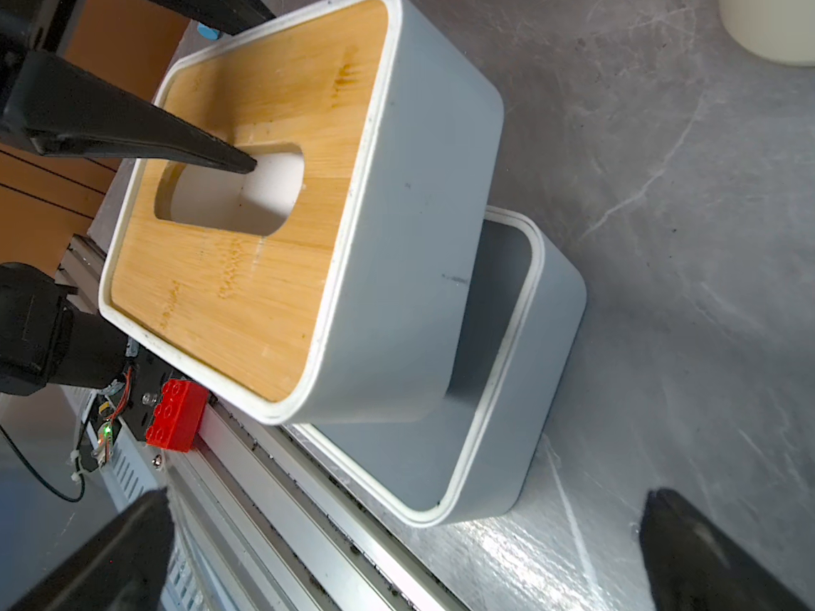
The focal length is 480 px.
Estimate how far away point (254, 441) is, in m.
0.348
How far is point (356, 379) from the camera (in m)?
0.134
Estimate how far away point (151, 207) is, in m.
0.227
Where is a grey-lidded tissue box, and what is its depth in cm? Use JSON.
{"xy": [508, 358], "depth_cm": 18.9}
